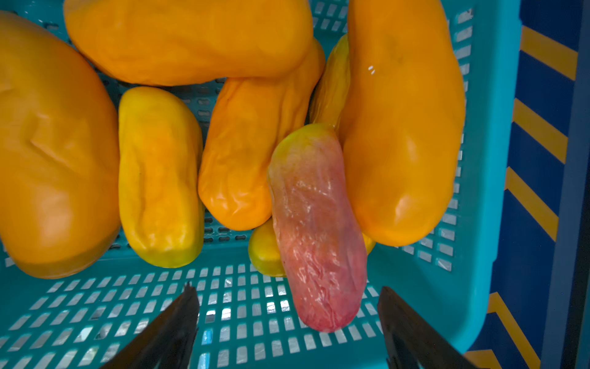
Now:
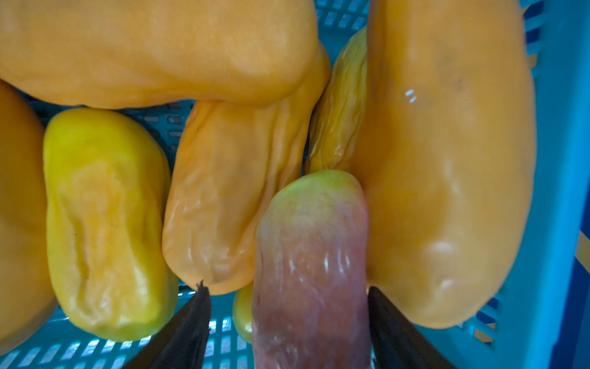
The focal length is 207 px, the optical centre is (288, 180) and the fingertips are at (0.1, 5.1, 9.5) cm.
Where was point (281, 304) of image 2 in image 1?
[289, 214]
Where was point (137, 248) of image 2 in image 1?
[181, 187]
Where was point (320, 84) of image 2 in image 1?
[317, 72]
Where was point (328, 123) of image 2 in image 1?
[323, 102]
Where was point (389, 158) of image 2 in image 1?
[361, 115]
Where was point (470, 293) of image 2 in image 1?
[421, 209]
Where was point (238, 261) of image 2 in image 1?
[257, 197]
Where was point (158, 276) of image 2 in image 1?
[194, 211]
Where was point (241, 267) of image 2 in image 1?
[259, 202]
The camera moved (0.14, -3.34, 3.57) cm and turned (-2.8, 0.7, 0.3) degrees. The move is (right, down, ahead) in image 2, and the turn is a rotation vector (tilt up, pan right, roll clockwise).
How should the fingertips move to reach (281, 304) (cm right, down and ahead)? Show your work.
In image 1: (289, 214)
Lens distortion: small
Without the rotation = (289, 214) rotated by (2.8, -0.7, -0.3) degrees = (287, 204)
Parallax in y = 204 − 304 = -100 px
Pixels from centre = 204 − 180 = 24 px
Depth = (focal length × move down − pixels from centre × move ahead) ÷ parallax = (207 × (-3.34) − 24 × 3.57) ÷ (-100) = (-691.38 − 85.68) ÷ (-100) = -777.06 ÷ (-100) = 7.8 cm
Right of the camera ≈ -0.3 cm
Down from the camera ≈ 4.3 cm
Offset = (right, down, depth) − fingertips = (-0.3, 4.3, 7.8) − (0.1, 5.1, 9.5) = (-0.4, -0.8, -1.7) cm
Between the fingers? maybe
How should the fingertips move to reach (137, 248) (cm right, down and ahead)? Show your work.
In image 1: (181, 187)
Lens distortion: small
Without the rotation = (181, 187) rotated by (2.8, -0.7, -0.3) degrees = (178, 177)
Parallax in y = 177 − 248 = -71 px
Pixels from centre = 177 − 180 = -3 px
Depth = (focal length × move down − pixels from centre × move ahead) ÷ parallax = (207 × (-3.34) − (-3) × 3.57) ÷ (-71) = (-691.38 − (-10.71)) ÷ (-71) = -680.67 ÷ (-71) = 9.6 cm
Right of the camera ≈ -7.0 cm
Down from the camera ≈ 2.9 cm
Offset = (right, down, depth) − fingertips = (-7.0, 2.9, 9.6) − (0.1, 5.1, 9.5) = (-7.1, -2.2, 0.1) cm
Between the fingers? no
